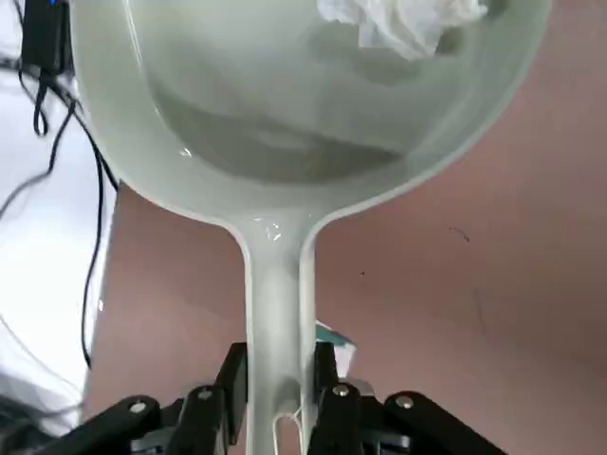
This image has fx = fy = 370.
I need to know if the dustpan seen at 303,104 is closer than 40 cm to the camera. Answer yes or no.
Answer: yes
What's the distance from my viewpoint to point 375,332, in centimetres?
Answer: 36.2
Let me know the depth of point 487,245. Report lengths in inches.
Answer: 12.9
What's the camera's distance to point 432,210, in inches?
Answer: 13.4
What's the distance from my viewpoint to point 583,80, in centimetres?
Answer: 30.0
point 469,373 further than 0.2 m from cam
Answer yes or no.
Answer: yes
